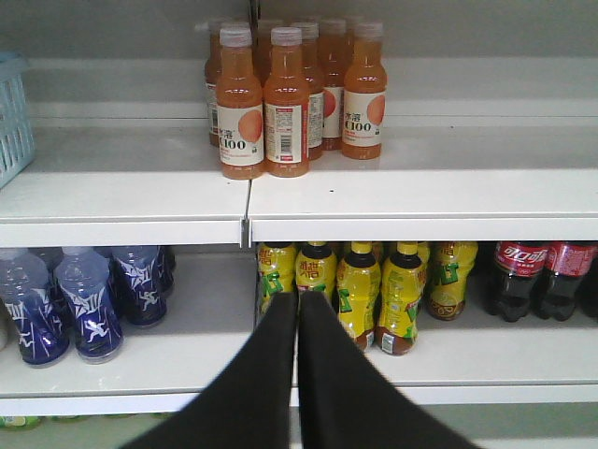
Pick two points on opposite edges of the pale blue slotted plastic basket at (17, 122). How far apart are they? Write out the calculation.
Actual span ≈ 16.2 cm
Endpoints: (17, 53), (17, 173)
Apparent span = 173 − 53 = 120 px
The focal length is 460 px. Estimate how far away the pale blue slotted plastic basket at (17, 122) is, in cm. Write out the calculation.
Depth = focal length × actual span ÷ apparent span = 460 × 16.2 ÷ 120 = 62.1 cm
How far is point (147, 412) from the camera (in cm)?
69.9
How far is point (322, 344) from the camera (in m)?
0.089
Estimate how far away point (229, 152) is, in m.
0.639
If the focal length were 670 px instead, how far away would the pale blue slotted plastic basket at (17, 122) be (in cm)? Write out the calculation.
Depth = focal length × actual span ÷ apparent span = 670 × 16.2 ÷ 120 = 90.5 cm
